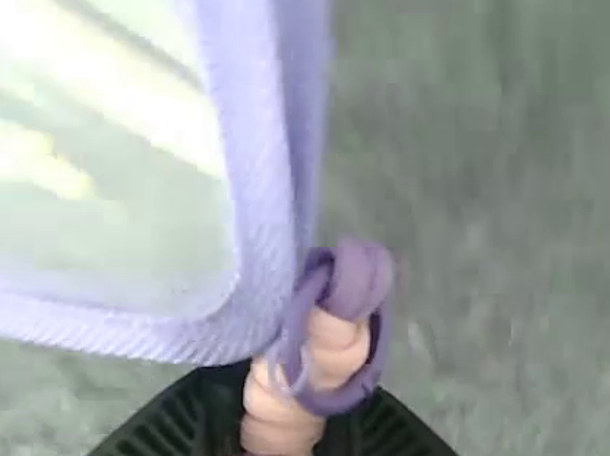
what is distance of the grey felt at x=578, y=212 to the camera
Maybe 17.4 centimeters.
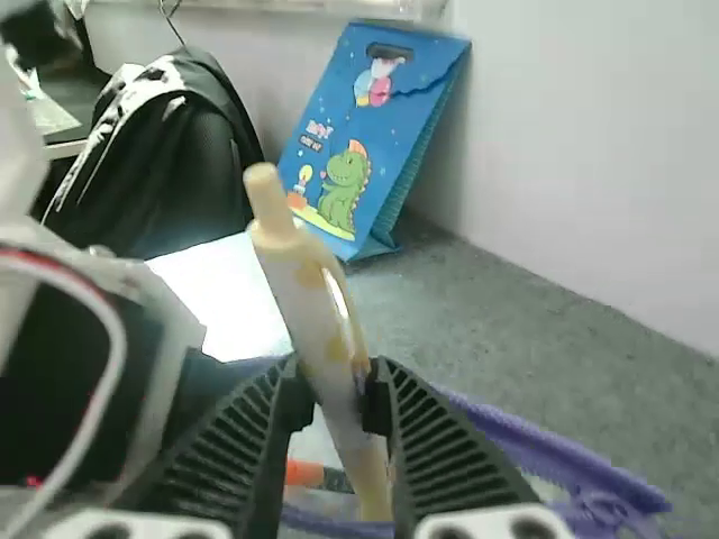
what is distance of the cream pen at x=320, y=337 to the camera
Maybe 11.4 centimeters.
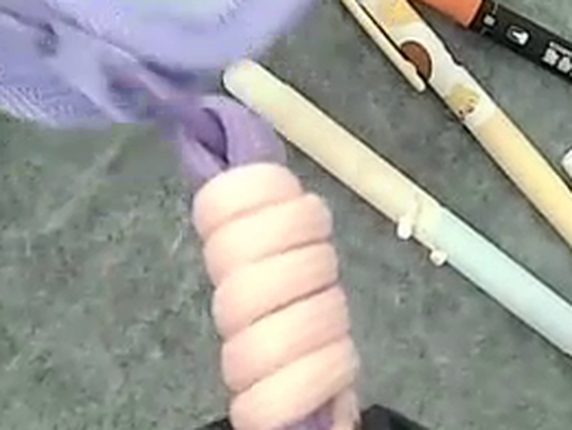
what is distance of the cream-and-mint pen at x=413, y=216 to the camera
Maybe 27.4 centimeters.
